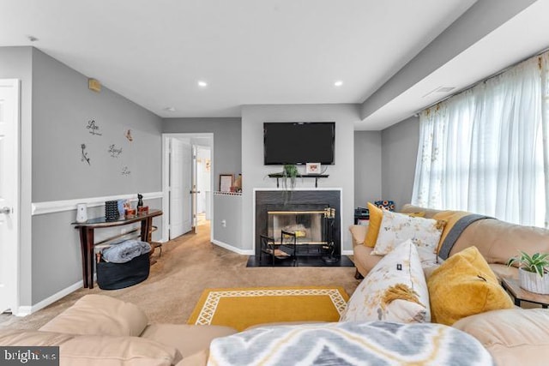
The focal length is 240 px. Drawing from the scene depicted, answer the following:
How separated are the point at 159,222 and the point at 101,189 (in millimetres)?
1484

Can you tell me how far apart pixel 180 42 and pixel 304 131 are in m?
2.13

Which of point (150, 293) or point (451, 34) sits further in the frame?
point (150, 293)

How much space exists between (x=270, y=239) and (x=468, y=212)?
237cm

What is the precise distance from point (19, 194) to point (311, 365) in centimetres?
296

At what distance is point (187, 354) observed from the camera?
40.1 inches

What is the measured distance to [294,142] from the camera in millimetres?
3793

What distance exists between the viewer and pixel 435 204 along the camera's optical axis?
3.18 meters

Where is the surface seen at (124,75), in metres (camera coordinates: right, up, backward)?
(-1.74, 1.25, -2.82)

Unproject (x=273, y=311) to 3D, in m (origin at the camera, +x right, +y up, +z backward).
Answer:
(-0.01, -1.16, -2.19)

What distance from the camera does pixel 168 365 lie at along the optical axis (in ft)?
1.72

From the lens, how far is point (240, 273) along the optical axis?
3.12 m

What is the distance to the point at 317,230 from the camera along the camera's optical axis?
387 cm

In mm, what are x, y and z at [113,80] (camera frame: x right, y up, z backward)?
(-1959, 1254, -2959)

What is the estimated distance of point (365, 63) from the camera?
2.54 m

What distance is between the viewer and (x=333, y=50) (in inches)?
90.3

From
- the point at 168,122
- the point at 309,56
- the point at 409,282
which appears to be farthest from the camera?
the point at 168,122

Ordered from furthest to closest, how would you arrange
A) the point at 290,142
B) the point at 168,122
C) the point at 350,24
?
the point at 168,122 → the point at 290,142 → the point at 350,24

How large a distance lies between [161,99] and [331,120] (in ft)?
8.58

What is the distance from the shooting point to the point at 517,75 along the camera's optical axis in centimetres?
206

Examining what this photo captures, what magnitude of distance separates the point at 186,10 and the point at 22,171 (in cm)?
207

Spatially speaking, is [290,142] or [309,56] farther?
[290,142]

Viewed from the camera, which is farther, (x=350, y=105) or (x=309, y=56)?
(x=350, y=105)
